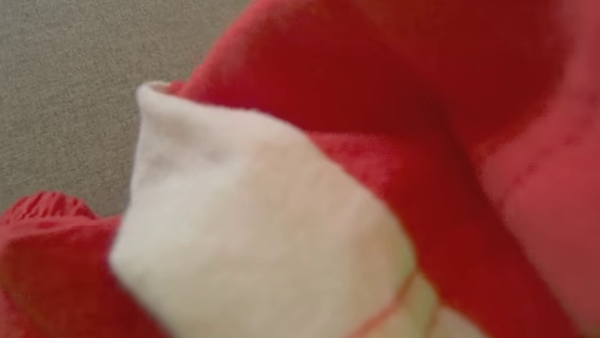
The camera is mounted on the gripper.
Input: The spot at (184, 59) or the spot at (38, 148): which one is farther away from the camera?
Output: The spot at (184, 59)
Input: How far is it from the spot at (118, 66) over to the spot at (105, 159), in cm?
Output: 4.6cm
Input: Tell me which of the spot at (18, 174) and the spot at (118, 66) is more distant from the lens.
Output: The spot at (118, 66)
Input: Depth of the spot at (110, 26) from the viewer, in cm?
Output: 18.6cm
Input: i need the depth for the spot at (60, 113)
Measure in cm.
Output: 16.2cm
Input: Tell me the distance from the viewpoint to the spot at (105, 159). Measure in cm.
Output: 15.5cm
